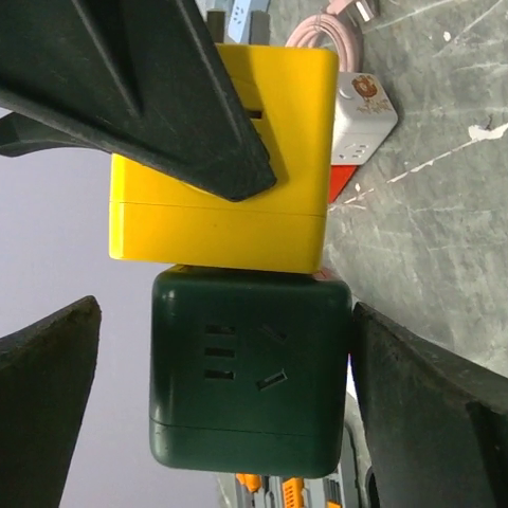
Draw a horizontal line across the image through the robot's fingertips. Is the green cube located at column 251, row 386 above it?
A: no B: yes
A: no
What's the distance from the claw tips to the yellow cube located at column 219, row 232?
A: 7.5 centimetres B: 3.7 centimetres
B: 3.7 centimetres
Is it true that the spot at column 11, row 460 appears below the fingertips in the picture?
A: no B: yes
B: yes
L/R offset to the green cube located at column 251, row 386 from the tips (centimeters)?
Right 0.9 centimetres
